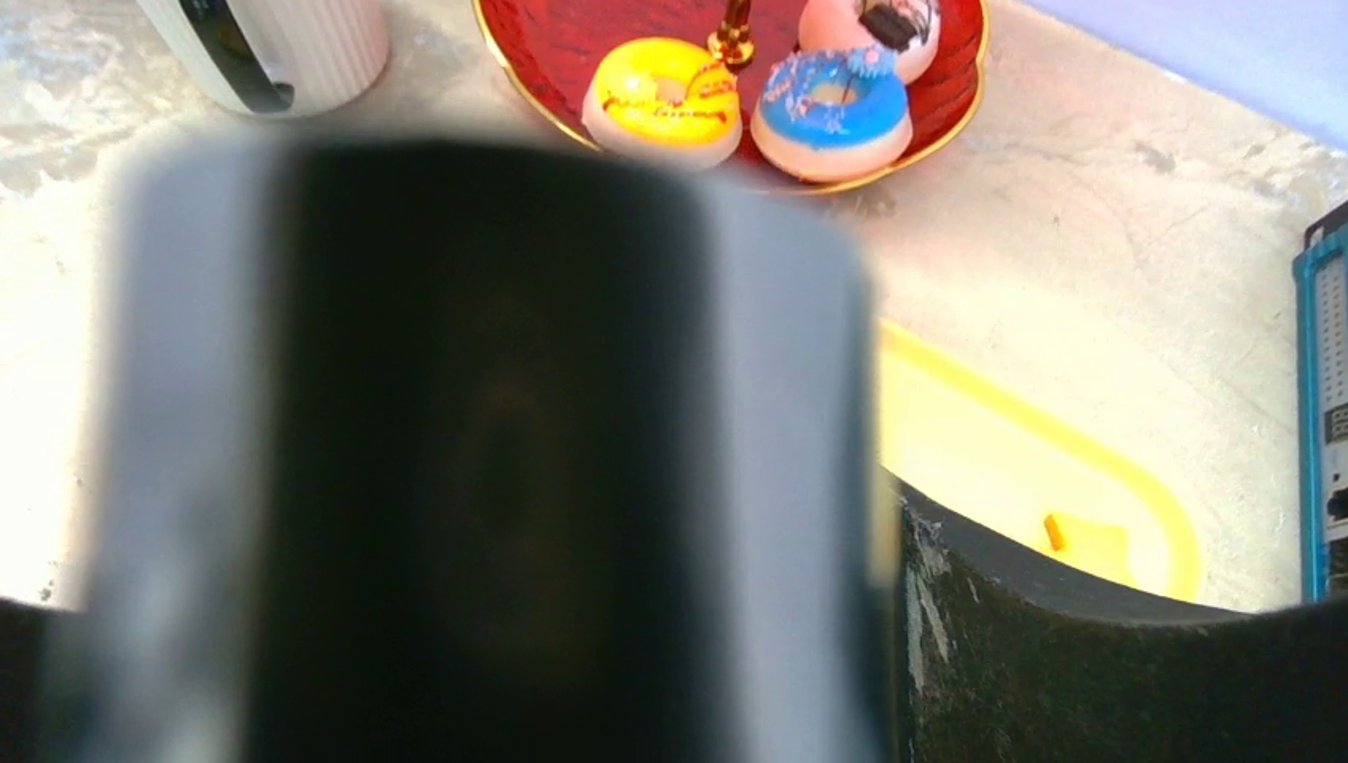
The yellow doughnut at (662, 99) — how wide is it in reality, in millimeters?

It measures about 63 mm.

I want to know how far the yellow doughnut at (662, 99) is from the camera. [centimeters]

I'd say 28.2 cm.

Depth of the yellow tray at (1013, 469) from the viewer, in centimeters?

The camera is 26.4 cm from the yellow tray at (1013, 469).

